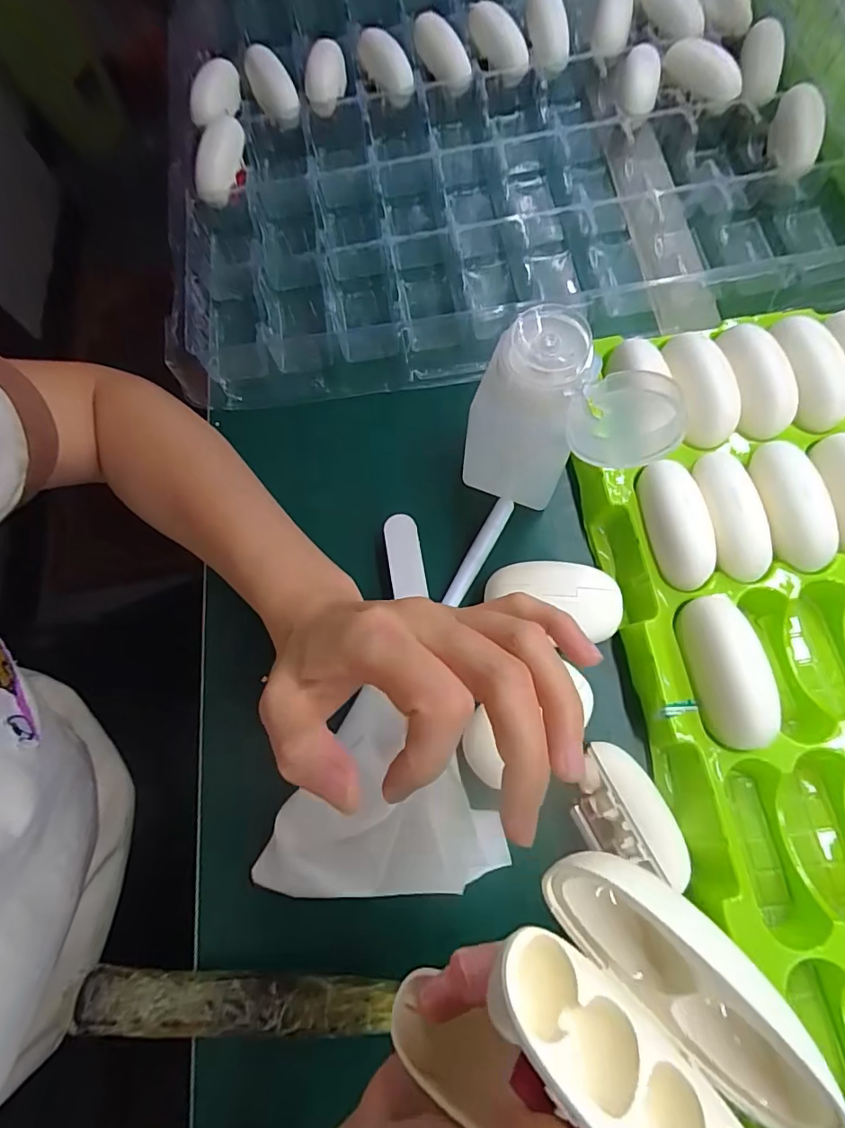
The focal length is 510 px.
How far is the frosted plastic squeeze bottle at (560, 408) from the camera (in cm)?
24.6
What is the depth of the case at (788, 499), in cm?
25.2
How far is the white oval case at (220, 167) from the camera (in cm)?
36.5
